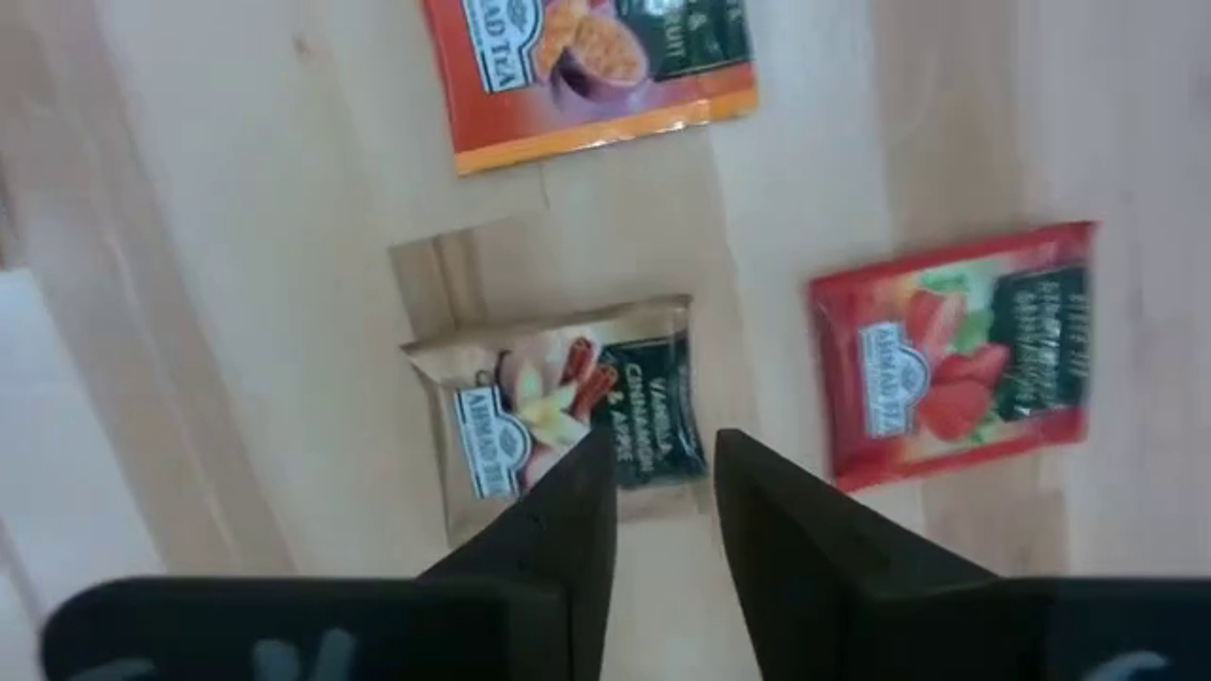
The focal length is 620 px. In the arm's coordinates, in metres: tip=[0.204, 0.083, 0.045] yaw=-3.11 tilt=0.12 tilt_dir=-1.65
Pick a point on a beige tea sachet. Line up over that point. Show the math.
Beige tea sachet: at (559, 417)
Spot straight below the gripper: (644, 363)
Gap right in the picture ≈ -0.024 m
Gap up in the picture ≈ -0.016 m
Picture right, in the arm's axes = (cos(yaw), sin(yaw)) = (cos(-3.11), sin(-3.11)) = (-1.000, -0.032)
Picture up, in the arm's axes = (-sin(yaw), cos(yaw)) = (0.032, -1.000)
Move = gap right * picture right + gap up * picture up = -0.024 * (-1.000, -0.032) + (-0.016) * (0.032, -1.000) = (0.023, 0.017) m
Target = tip + move = (0.204, 0.083) + (0.023, 0.017) = (0.227, 0.100) m
Distance to move = sqrt(0.023^2 + 0.017^2) = 0.029 m
Already lined up (within 0.02 m)? 0.029 >= 0.02, so no
